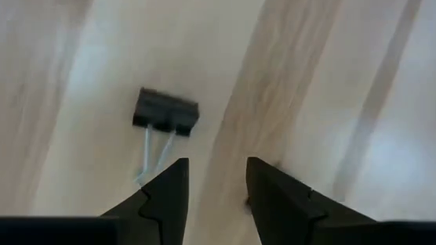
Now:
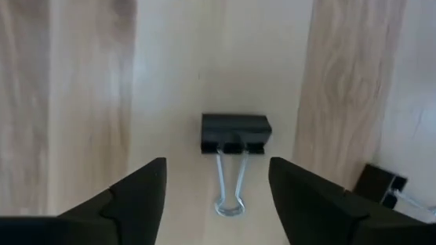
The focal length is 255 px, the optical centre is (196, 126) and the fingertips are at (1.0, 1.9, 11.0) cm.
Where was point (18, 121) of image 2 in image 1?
out of view
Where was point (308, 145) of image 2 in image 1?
[230, 137]
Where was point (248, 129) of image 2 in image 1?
[183, 112]
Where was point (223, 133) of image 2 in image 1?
[159, 111]
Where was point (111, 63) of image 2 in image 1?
[62, 18]
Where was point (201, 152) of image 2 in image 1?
[132, 123]
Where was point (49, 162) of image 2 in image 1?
out of view
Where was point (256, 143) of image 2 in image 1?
[185, 126]
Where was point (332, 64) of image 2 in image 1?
[262, 76]
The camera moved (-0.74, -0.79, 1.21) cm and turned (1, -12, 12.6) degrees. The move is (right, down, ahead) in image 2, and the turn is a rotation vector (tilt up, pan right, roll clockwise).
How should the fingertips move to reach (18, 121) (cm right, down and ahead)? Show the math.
In image 1: out of view, so can't triangulate
Depth ≈ 13.5 cm
Right of the camera = (x - centre x) * depth / focal length = (18 - 196) * 13.5 / 255 = -9.4 cm
Down from the camera = (y - centre y) * depth / focal length = (121 - 126) * 13.5 / 255 = -0.3 cm
Offset = (right, down, depth) - fingertips = (-9.4, -0.3, 13.5) - (1.0, 1.9, 11.0) = (-10.4, -2.2, 2.5) cm
Between the fingers? no
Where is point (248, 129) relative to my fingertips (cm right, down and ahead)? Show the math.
In image 1: (183, 112)
Lens distortion: small
Without the rotation = (183, 112) rotated by (-1, 12, -12.6) degrees = (234, 114)
Disparity in y = 114 - 129 = -15 px
Pixels from centre = 114 - 126 = -12 px
Depth = (focal length * move down - pixels from centre * move ahead) / disparity = (255 * (-0.79) - (-12) * 1.21) / (-15) = (-201.45 - (-14.52)) / (-15) = -186.93 / (-15) = 12.5 cm
Right of the camera = (x - centre x) * depth / focal length = (248 - 196) * 12.5 / 255 = 2.5 cm
Down from the camera = (y - centre y) * depth / focal length = (129 - 126) * 12.5 / 255 = 0.1 cm
Offset = (right, down, depth) - fingertips = (2.5, 0.1, 12.5) - (1.0, 1.9, 11.0) = (1.5, -1.8, 1.5) cm
Between the fingers? no
